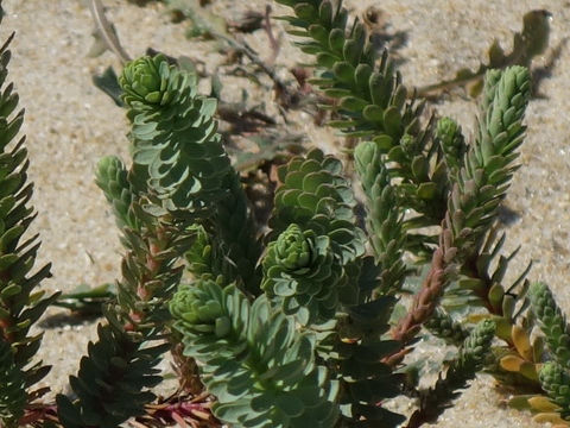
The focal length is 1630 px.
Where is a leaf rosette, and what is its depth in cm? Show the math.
Position in the image: (303, 275)
Edges: (287, 227), (320, 321)
Span in pixels = √((320 - 287)² + (321 - 227)²) = 100 px
Physical span ≈ 2.8 cm
Depth = focal length × physical span / span in pixels = 1630 × 2.8 / 100 = 45.6 cm
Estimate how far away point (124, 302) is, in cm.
50.6
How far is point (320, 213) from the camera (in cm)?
48.6
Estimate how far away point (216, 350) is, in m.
0.432
